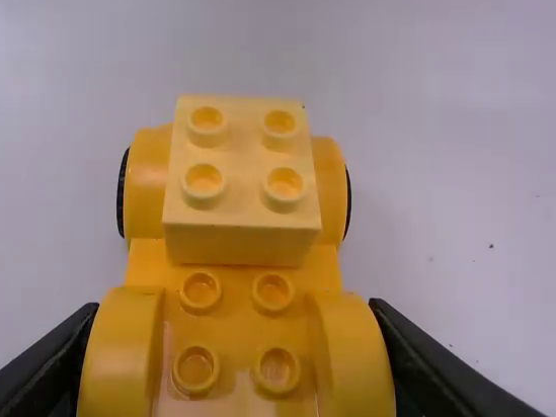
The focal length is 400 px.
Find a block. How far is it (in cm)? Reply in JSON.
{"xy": [242, 206], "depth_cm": 8.2}
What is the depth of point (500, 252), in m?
0.13
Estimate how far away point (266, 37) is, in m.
0.19
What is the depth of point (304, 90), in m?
0.17
